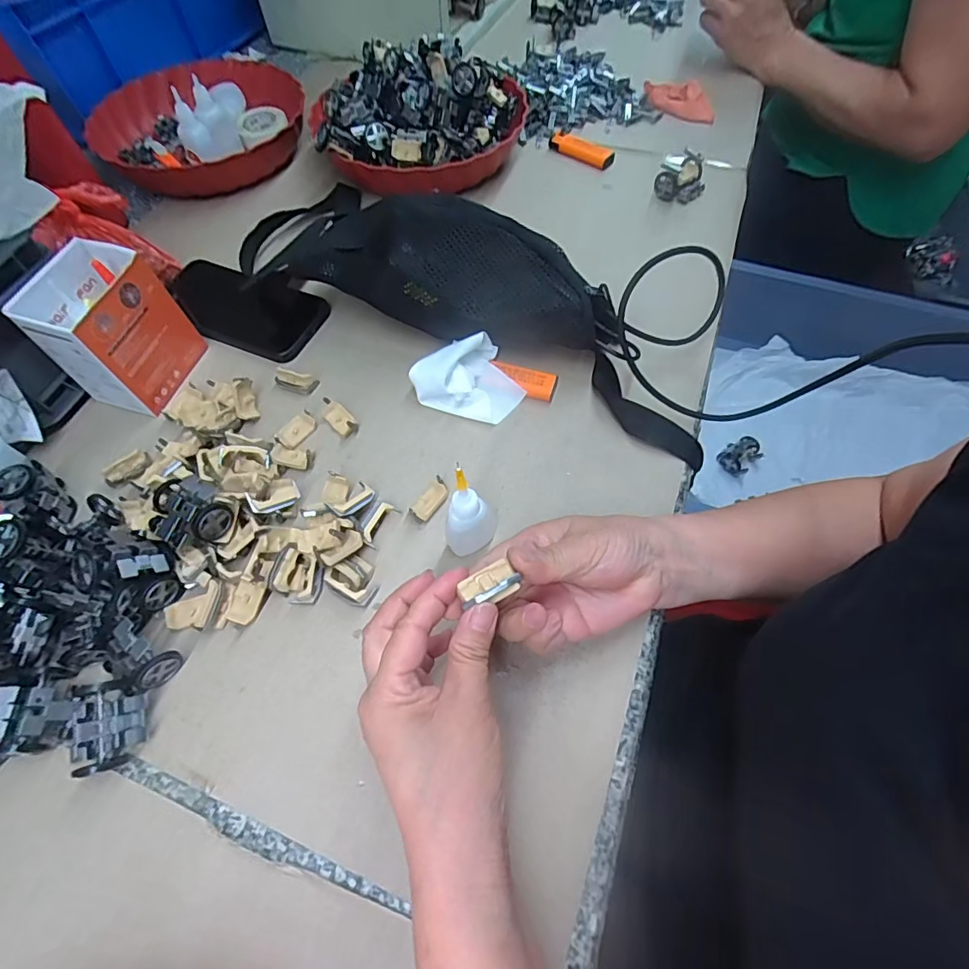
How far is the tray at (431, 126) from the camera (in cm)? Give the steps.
Opposite edges: (309, 116), (526, 116)
Actual size ~ 24.6 cm
Size in the image = 526 - 309 = 217 px
Focal length ~ 500 px
Distance = focal length * actual size / size in the image = 500 * 24.6 / 217 = 56.7 cm
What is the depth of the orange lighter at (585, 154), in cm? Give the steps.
Opposite edges: (550, 138), (612, 163)
Actual size ~ 8.1 cm
Size in the image = sqrt((612 - 550)**2 + (163 - 138)**2) = 67 px
Distance = focal length * actual size / size in the image = 500 * 8.1 / 67 = 60.4 cm
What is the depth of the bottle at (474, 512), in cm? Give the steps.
Opposite edges: (463, 471), (450, 550)
Actual size ~ 5.3 cm
Size in the image = sqrt((463 - 450)**2 + (550 - 471)**2) = 80 px
Distance = focal length * actual size / size in the image = 500 * 5.3 / 80 = 33.1 cm
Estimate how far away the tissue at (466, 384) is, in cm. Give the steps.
Opposite edges: (446, 345), (497, 425)
Actual size ~ 7.8 cm
Size in the image = sqrt((497 - 446)**2 + (425 - 345)**2) = 95 px
Distance = focal length * actual size / size in the image = 500 * 7.8 / 95 = 41.1 cm
